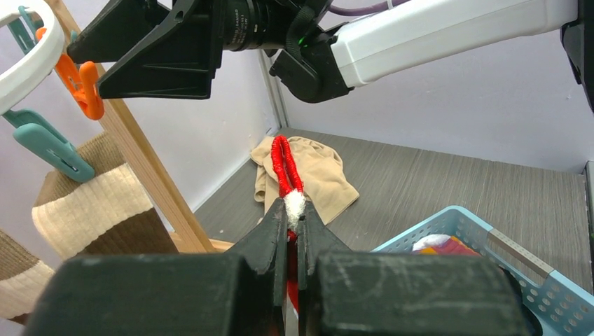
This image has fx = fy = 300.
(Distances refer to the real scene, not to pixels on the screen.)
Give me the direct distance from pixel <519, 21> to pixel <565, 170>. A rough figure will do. Roughly 553 millimetres.
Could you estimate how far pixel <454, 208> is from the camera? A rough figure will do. Roughly 461 millimetres.
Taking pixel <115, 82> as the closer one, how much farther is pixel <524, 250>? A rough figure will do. Roughly 169 millimetres.
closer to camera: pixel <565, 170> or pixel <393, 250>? Pixel <393, 250>.
